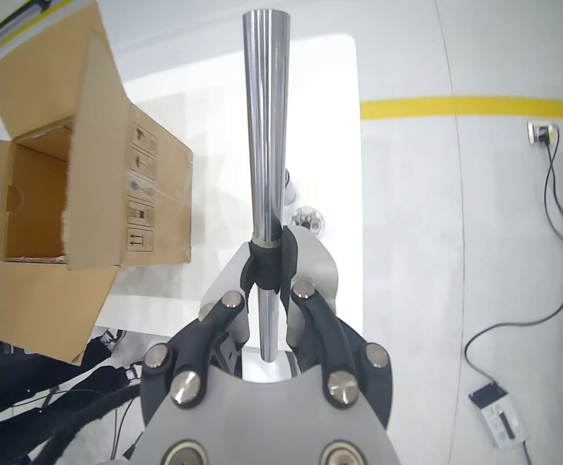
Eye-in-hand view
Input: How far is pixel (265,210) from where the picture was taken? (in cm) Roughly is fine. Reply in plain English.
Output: Looking through the camera, pixel (265,210) is about 11 centimetres away.
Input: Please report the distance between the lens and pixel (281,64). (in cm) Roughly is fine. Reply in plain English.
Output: The distance from the camera to pixel (281,64) is 7 centimetres.
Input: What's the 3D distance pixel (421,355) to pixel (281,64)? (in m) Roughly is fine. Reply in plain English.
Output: Straight-line distance, pixel (421,355) to pixel (281,64): 1.08 metres.
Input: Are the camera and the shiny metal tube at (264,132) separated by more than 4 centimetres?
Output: yes
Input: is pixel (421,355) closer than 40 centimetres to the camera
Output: no
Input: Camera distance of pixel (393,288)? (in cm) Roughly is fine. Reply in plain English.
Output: The distance between the lens and pixel (393,288) is 86 centimetres.
